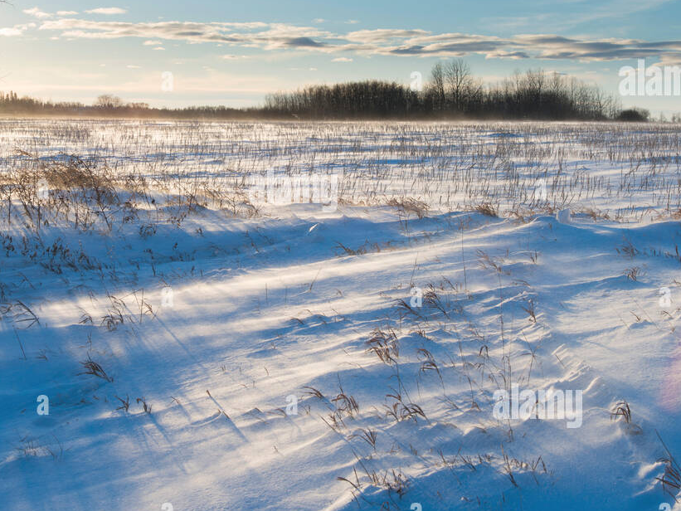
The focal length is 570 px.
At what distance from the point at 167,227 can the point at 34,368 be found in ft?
13.8

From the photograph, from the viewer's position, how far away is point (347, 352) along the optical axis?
4134 millimetres

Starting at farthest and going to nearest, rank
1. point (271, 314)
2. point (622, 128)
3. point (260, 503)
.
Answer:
point (622, 128), point (271, 314), point (260, 503)

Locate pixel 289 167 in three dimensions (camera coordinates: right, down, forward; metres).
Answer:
(-1.44, -2.43, 15.63)

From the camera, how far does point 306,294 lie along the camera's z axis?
5496mm

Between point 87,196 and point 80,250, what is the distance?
7.24 feet

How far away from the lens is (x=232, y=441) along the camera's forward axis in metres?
3.13

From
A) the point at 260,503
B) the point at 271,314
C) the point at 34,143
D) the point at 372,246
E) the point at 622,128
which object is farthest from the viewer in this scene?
the point at 622,128

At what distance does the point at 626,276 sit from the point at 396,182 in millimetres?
8292

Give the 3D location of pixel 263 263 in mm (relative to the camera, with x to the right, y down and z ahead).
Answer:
(-967, 93, 7038)

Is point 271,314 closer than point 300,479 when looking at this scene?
No

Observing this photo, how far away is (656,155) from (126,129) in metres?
26.6

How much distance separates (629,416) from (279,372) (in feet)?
6.74

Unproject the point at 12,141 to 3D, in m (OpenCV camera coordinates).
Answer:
(-14.30, -4.96, 23.52)

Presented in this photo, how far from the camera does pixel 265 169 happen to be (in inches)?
607

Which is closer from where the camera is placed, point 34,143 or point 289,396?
point 289,396

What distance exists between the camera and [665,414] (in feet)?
10.1

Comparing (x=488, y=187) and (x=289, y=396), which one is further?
(x=488, y=187)

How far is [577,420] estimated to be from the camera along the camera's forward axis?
3.11 m

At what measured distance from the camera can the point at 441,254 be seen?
21.4 feet

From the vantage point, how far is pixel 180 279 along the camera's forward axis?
246 inches

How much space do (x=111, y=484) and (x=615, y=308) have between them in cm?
382

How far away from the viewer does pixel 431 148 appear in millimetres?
20562
